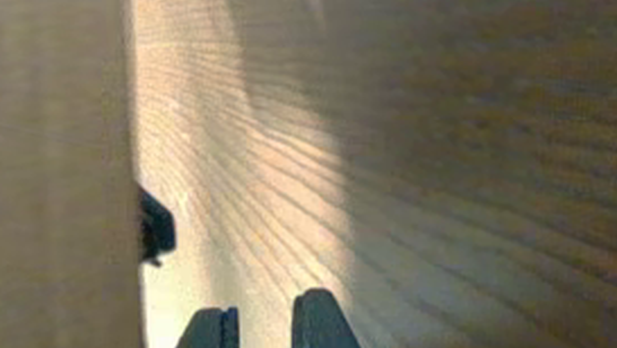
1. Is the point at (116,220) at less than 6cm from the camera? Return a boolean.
False
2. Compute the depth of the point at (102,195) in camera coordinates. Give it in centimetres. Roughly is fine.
10cm
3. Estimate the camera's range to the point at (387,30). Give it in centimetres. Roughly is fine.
21cm
